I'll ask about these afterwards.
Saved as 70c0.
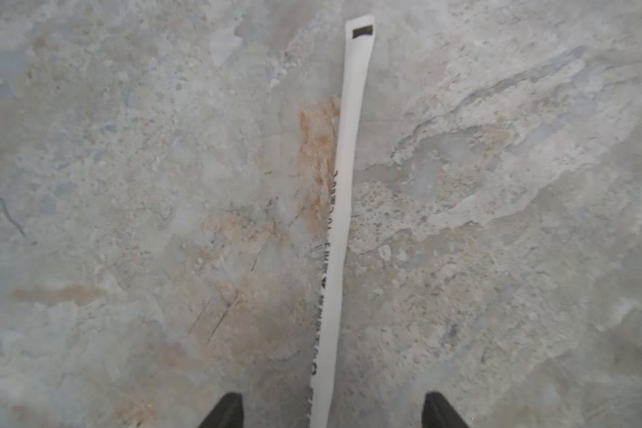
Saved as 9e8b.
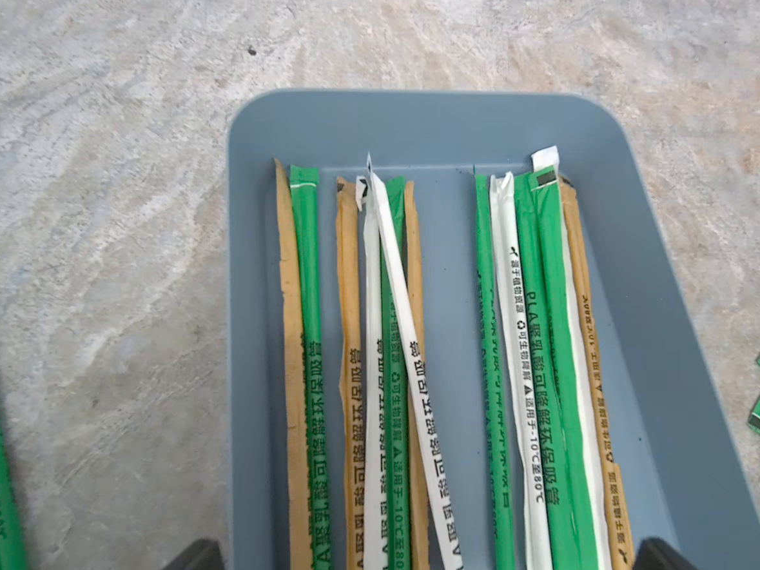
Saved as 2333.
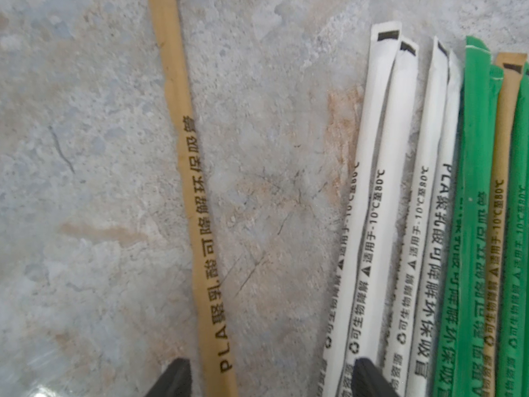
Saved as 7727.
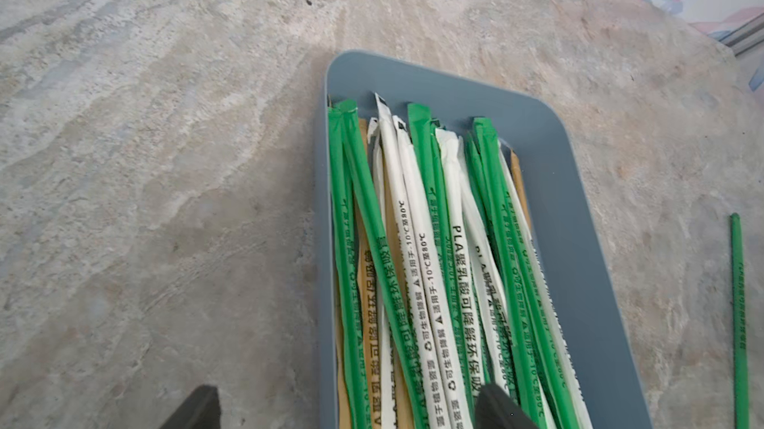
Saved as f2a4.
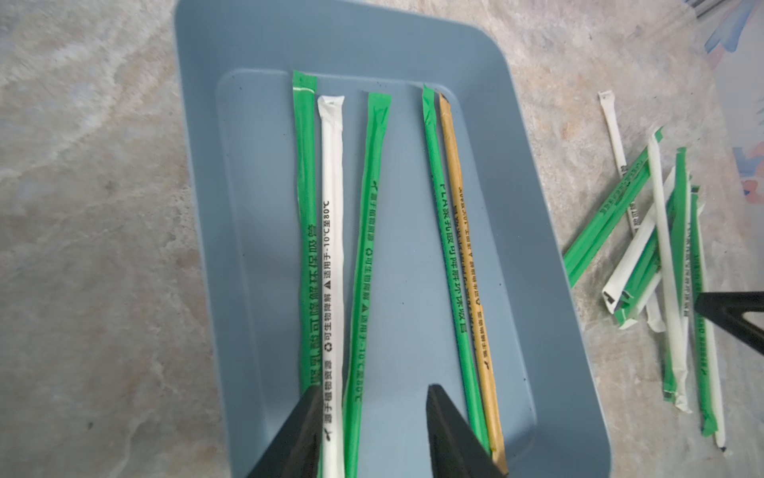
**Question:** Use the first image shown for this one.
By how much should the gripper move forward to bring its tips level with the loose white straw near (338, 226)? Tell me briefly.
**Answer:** About 5.4 cm, forward only.

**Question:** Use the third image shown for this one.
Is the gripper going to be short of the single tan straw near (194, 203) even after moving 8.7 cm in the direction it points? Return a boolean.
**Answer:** False

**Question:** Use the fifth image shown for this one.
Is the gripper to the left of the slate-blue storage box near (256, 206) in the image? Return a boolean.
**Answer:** False

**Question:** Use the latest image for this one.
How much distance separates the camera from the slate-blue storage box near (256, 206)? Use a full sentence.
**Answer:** The camera is 13.9 cm from the slate-blue storage box near (256, 206).

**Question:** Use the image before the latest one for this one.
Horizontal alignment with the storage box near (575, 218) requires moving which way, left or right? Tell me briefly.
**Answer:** I'd say right.

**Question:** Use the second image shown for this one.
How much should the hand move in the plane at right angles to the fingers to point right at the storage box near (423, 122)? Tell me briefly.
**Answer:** Shift it 0.5 cm to the left and 6.8 cm up.

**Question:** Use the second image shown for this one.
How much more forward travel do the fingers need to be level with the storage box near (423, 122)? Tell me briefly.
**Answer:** 16.2 cm forward.

